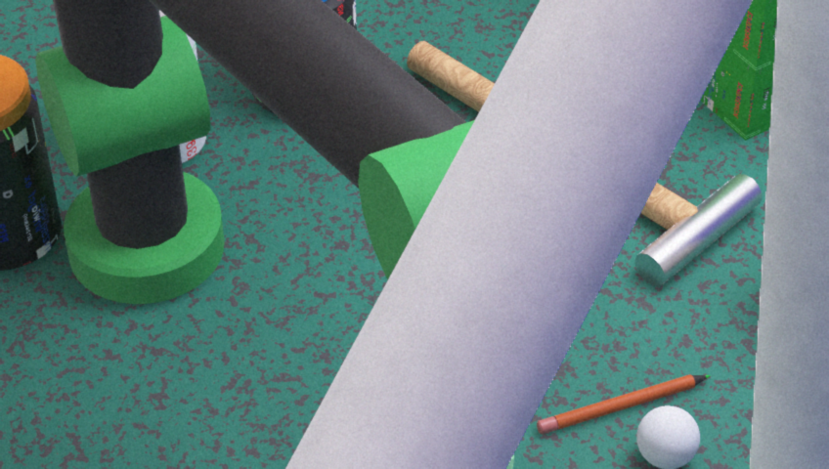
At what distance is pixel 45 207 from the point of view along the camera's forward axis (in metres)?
1.347

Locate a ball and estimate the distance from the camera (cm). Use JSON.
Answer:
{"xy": [668, 437], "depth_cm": 120.8}

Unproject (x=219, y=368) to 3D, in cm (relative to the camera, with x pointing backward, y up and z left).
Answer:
(-129.9, -9.0, 13.1)

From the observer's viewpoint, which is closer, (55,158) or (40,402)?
(40,402)

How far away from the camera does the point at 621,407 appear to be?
1264 millimetres

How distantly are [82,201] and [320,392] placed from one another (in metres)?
0.228

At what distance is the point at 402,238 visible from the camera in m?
0.974

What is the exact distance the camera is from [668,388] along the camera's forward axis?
4.171ft

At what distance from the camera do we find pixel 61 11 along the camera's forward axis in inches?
47.49

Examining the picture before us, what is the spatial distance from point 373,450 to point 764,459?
465 millimetres

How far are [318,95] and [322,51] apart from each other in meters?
0.025

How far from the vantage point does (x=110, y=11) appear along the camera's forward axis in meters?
1.195

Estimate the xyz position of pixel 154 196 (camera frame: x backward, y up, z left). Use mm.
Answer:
(-1302, 25, 174)

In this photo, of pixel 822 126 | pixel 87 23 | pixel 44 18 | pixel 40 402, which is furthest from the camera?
pixel 44 18

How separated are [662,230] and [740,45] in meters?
0.148

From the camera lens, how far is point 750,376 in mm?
1288

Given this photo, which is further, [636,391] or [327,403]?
[636,391]

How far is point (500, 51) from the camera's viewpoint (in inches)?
60.21
